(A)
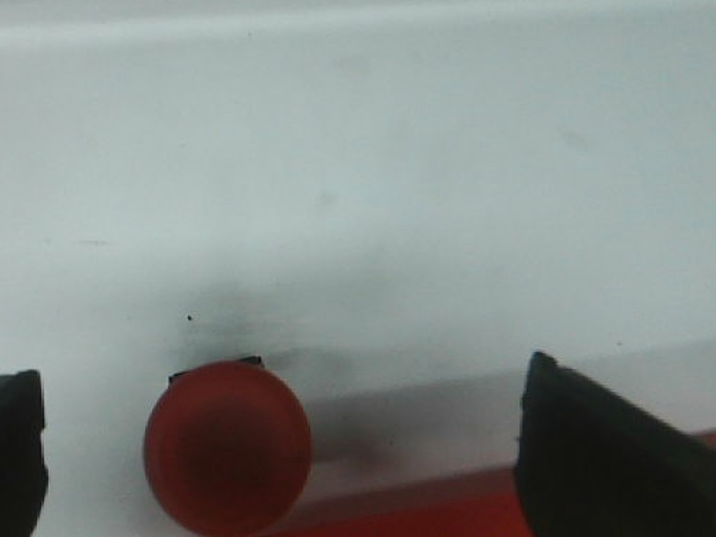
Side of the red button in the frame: left.
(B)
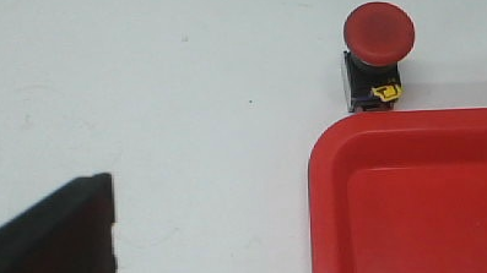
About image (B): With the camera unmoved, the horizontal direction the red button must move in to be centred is left.
